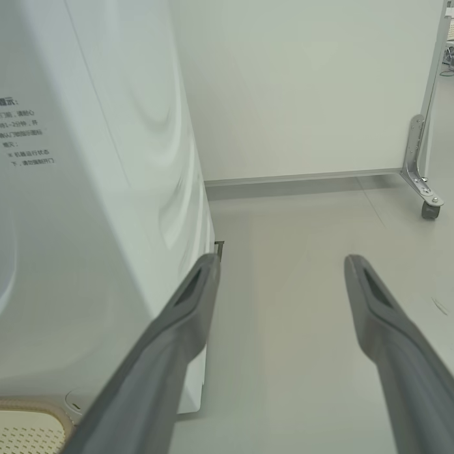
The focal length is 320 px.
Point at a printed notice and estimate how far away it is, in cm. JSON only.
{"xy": [13, 121], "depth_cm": 20.0}
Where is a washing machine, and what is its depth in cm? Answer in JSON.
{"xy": [33, 233], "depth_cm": 25.3}
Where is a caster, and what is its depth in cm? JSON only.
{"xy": [430, 210], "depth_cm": 88.8}
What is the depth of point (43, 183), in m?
0.229
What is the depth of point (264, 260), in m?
0.793
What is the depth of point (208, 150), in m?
0.906
